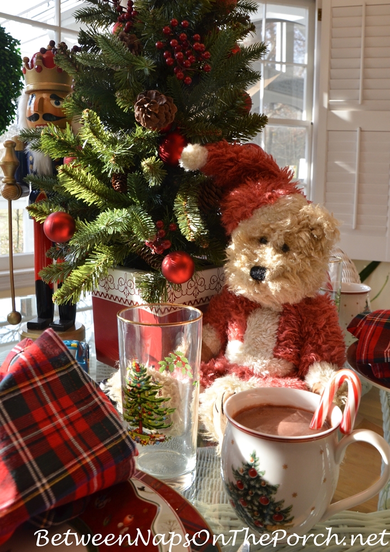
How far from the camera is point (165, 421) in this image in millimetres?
385

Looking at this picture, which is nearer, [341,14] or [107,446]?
[107,446]

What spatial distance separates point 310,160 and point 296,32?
700 millimetres

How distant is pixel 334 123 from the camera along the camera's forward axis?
7.25 ft

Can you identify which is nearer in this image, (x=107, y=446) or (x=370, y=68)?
(x=107, y=446)

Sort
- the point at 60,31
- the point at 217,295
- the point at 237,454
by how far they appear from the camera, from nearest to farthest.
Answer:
the point at 237,454
the point at 217,295
the point at 60,31

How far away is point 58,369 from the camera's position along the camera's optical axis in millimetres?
287

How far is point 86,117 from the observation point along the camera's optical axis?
583 mm

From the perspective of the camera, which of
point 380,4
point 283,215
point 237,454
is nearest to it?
point 237,454

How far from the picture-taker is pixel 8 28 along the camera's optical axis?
4.84 feet

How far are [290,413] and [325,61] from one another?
224cm

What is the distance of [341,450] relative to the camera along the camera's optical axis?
1.05ft

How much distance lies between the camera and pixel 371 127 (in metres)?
2.13

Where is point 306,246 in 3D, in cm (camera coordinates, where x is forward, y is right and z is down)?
(52, 13, -4)

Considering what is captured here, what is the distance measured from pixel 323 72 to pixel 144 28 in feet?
6.12

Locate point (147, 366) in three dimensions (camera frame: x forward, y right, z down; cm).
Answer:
(39, -4, 8)

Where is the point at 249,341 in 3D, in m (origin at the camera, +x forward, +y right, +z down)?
(0.56, 0.07, 0.08)

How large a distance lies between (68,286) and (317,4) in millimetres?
2320

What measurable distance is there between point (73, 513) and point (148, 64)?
511 millimetres

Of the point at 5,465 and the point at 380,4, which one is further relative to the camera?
the point at 380,4

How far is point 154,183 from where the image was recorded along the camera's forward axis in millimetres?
562

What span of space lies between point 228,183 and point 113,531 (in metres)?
0.46

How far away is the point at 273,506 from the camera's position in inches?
12.0
